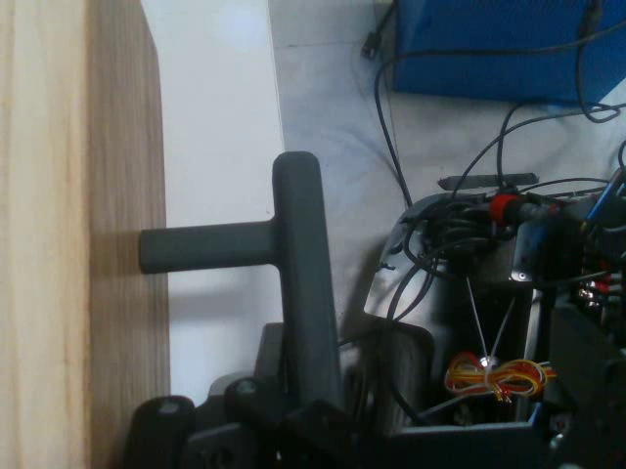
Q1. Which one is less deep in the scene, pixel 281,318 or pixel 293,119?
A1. pixel 281,318

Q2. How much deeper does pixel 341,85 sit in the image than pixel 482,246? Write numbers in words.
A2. ten inches

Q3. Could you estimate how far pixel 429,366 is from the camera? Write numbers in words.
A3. twenty-five inches

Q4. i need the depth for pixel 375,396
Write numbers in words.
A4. twenty-five inches

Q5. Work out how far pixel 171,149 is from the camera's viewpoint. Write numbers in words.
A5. ten inches

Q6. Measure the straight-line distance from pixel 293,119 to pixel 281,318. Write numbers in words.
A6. twenty-six inches

